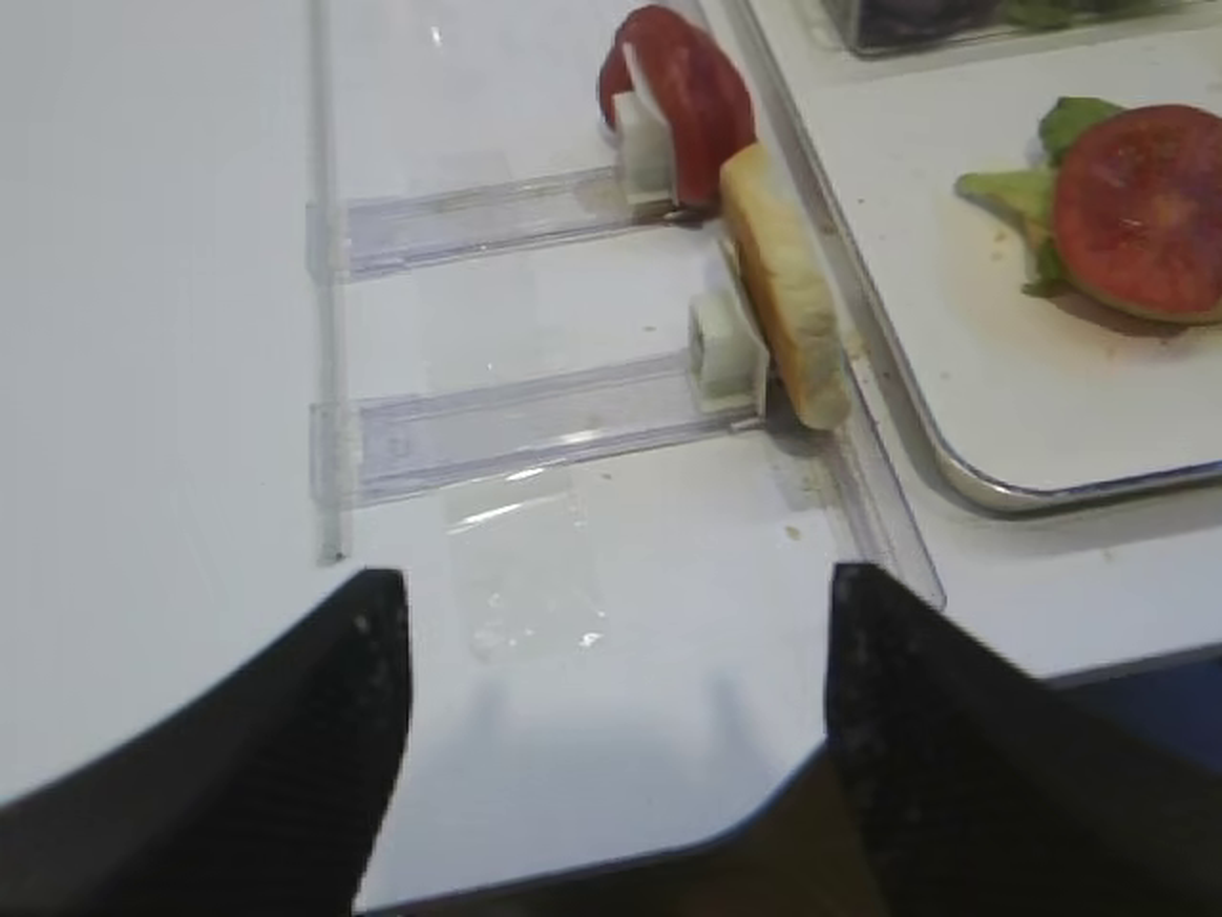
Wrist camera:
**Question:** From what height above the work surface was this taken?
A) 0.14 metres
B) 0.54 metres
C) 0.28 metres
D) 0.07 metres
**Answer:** C) 0.28 metres

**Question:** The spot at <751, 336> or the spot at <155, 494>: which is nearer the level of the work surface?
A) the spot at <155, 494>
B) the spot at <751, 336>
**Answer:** A) the spot at <155, 494>

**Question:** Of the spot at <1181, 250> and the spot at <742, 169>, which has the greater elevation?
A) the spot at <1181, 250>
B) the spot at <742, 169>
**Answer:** B) the spot at <742, 169>

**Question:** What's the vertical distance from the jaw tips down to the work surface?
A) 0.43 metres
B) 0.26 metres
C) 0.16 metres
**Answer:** C) 0.16 metres

